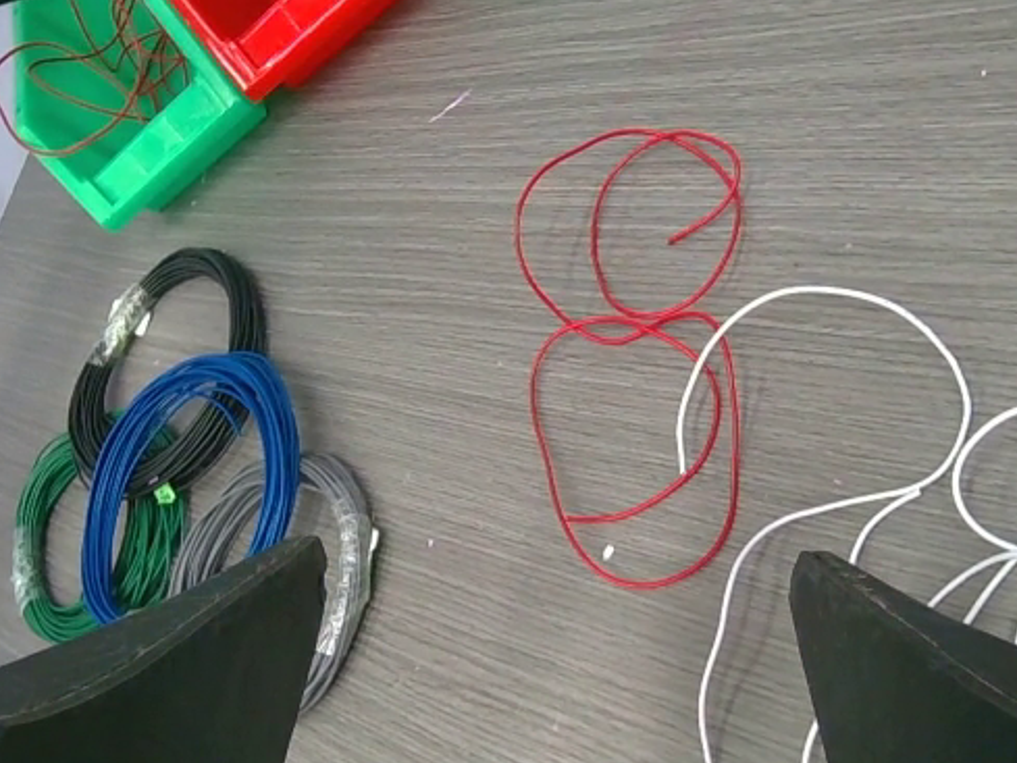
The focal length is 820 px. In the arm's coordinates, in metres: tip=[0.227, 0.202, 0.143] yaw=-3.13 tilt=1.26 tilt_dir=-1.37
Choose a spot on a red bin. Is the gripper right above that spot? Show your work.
Red bin: pixel (271, 28)
Where the gripper would land: (765, 649)
Offset right in the image ≈ -0.213 m
Offset up in the image ≈ 0.315 m
Image right, in the arm's axes = (cos(yaw), sin(yaw)) = (cos(-3.13), sin(-3.13)) = (-1.000, -0.012)
Image up, in the arm's axes = (-sin(yaw), cos(yaw)) = (0.012, -1.000)
Move = offset right × image right + offset up × image up = -0.213 × (-1.000, -0.012) + 0.315 × (0.012, -1.000) = (0.217, -0.312) m
Target = tip + move = (0.227, 0.202) + (0.217, -0.312) = (0.444, -0.110) m
Length of the move = √(0.217² + (-0.312)²) = 0.380 m
Lined up (within 0.02 m)? 0.380 ≥ 0.02, so no
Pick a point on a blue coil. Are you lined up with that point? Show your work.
Blue coil: pixel (244, 379)
Where the gripper would land: (765, 649)
Offset right in the image ≈ -0.225 m
Offset up in the image ≈ 0.132 m
Image right, in the arm's axes = (cos(yaw), sin(yaw)) = (cos(-3.13), sin(-3.13)) = (-1.000, -0.012)
Image up, in the arm's axes = (-sin(yaw), cos(yaw)) = (0.012, -1.000)
Move = offset right × image right + offset up × image up = -0.225 × (-1.000, -0.012) + 0.132 × (0.012, -1.000) = (0.227, -0.129) m
Target = tip + move = (0.227, 0.202) + (0.227, -0.129) = (0.454, 0.073) m
Length of the move = √(0.227² + (-0.129)²) = 0.261 m
Lined up (within 0.02 m)? 0.261 ≥ 0.02, so no
